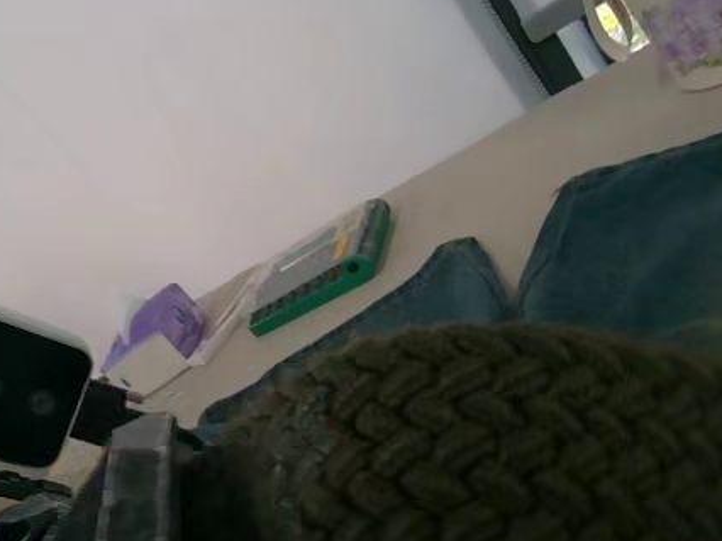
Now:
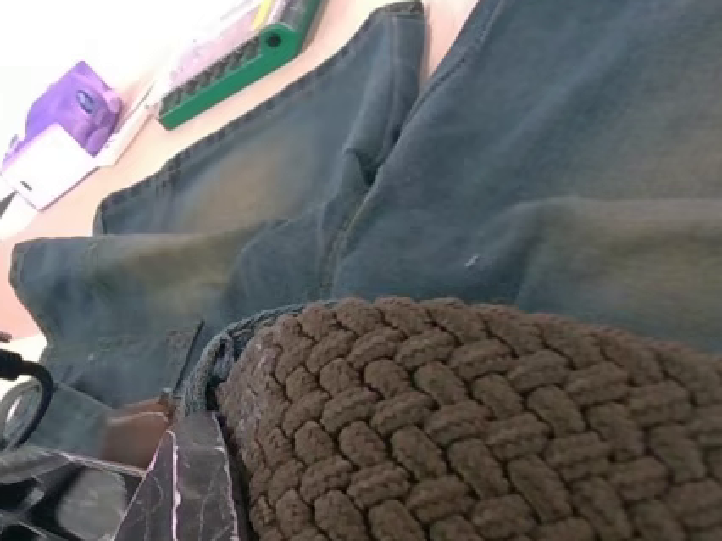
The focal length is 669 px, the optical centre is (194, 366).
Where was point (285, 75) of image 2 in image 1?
[366, 294]
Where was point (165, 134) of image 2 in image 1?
[255, 340]
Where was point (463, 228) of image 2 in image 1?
hidden
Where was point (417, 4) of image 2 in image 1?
[473, 240]
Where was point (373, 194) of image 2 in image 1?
hidden
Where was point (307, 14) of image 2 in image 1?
[376, 249]
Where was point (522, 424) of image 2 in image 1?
on the gripper
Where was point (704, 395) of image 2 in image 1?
on the gripper
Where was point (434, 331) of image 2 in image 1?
on the gripper
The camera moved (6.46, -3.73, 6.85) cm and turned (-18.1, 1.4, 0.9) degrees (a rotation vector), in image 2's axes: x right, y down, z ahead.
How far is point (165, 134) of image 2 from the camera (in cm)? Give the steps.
Match in image 1: (255, 340)
Lens distortion: small
With the camera's turn undone = (255, 340) rotated by (18.1, -1.4, -0.9) degrees = (240, 118)
Shift in x = 240 - 165 = 75 px
Pixels from centre = 240 - 194 = 46 px
Depth = (focal length × move right - pixels from centre × move ahead) / shift = (669 × 6.46 - 46 × 6.85) / 75 = (4321.74 - 315.1) / 75 = 4006.64 / 75 = 53.4 cm
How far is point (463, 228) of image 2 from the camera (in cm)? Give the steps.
Match in image 1: hidden, so can't triangulate
Depth by eye ≈ 22.2 cm
